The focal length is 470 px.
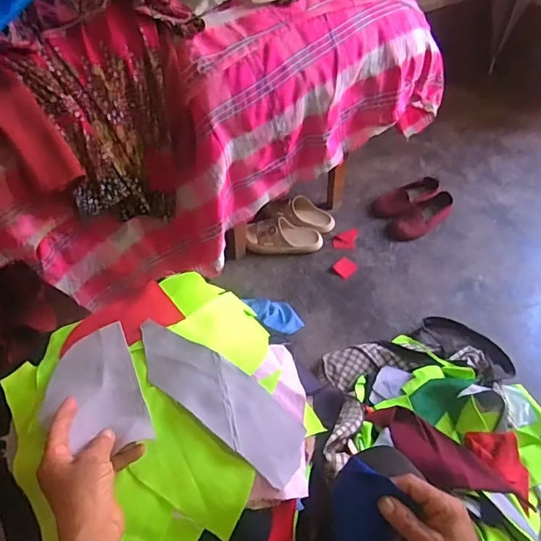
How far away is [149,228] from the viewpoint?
0.954 meters

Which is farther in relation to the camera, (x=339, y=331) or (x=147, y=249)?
(x=339, y=331)

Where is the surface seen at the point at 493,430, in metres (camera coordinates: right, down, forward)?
(0.424, 0.305, 0.895)

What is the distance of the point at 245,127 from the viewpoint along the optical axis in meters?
0.861

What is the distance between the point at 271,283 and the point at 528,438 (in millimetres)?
656

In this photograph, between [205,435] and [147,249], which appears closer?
[205,435]

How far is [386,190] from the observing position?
1522 millimetres

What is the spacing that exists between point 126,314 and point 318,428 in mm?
270

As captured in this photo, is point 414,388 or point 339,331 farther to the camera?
point 339,331

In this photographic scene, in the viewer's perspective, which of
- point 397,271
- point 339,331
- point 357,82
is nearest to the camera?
point 357,82

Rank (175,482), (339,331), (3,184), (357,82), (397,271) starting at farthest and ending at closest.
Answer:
1. (397,271)
2. (339,331)
3. (357,82)
4. (3,184)
5. (175,482)

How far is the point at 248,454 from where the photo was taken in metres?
0.480

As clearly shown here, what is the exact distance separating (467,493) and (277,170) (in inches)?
27.73

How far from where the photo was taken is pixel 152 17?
78.6 cm

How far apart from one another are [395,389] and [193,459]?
0.617 metres

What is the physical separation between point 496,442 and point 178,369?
68.0cm

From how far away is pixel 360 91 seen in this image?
0.989 m

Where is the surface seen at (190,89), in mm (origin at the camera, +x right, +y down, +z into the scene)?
(-135, -306, 795)

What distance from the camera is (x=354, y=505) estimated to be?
0.453 m

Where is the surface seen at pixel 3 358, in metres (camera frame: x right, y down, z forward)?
(-0.570, 0.189, 1.004)

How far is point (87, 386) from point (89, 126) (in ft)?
1.476

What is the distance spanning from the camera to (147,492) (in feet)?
1.511

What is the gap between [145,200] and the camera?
87.5cm
